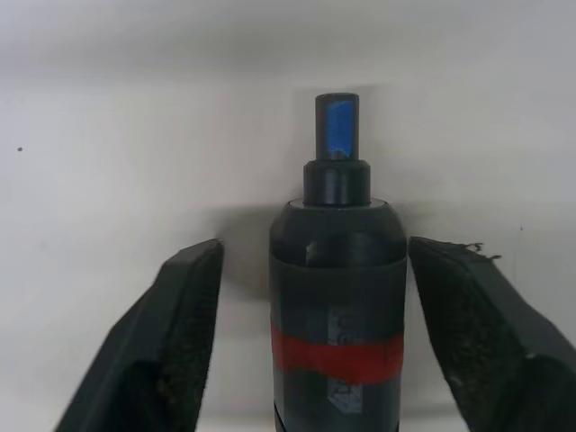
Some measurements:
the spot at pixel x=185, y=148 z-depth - 10 centimetres.
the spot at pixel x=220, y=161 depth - 11 centimetres.
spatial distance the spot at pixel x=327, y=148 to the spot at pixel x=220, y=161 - 3 centimetres.
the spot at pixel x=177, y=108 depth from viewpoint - 10 centimetres.
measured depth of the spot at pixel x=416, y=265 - 10 centimetres.
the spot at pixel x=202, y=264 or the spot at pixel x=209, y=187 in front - The spot at pixel x=202, y=264.
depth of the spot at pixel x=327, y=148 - 9 centimetres.
